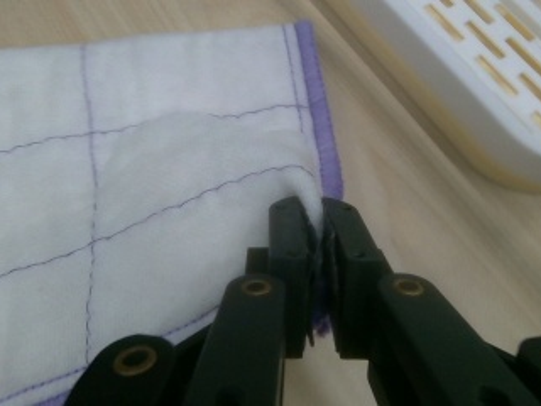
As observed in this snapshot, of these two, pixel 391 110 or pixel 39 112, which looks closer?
pixel 39 112

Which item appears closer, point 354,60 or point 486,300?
point 486,300

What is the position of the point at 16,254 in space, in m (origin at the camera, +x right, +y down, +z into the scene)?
(-0.072, 0.015, 0.104)

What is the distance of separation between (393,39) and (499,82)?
45 millimetres

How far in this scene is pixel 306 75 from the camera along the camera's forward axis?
0.433ft

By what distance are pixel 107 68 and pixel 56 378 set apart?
0.11 metres

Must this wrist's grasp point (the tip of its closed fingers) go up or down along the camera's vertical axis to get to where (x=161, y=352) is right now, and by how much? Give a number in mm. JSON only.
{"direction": "down", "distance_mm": 17}

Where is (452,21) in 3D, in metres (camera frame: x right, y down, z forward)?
(0.077, -0.077, 0.153)

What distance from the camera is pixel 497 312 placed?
0.13 meters

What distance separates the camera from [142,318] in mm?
93

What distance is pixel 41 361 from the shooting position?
0.299 ft

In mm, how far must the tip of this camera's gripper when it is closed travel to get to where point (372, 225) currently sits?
37

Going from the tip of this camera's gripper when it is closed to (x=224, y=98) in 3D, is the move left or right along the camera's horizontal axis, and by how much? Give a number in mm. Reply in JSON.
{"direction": "left", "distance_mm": 27}

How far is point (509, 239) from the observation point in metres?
0.14

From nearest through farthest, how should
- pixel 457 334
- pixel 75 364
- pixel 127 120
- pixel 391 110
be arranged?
1. pixel 457 334
2. pixel 75 364
3. pixel 127 120
4. pixel 391 110

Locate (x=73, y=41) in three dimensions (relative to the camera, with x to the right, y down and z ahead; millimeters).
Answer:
(-84, -69, 156)

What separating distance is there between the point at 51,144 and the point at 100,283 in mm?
55

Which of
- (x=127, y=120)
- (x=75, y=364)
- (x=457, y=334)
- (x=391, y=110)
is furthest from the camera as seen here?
(x=391, y=110)

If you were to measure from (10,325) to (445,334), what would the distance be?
102 mm

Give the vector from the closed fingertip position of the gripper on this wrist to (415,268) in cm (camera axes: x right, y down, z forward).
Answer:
(4.2, 1.7, 2.0)

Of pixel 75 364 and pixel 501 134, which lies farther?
pixel 501 134

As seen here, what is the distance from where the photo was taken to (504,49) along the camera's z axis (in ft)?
0.49

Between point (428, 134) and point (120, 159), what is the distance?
0.12 metres

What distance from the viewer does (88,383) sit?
0.05 m

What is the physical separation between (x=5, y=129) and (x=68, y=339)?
3.11 inches

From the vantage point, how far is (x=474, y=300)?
130 mm

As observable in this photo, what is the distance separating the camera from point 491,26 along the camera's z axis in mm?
153
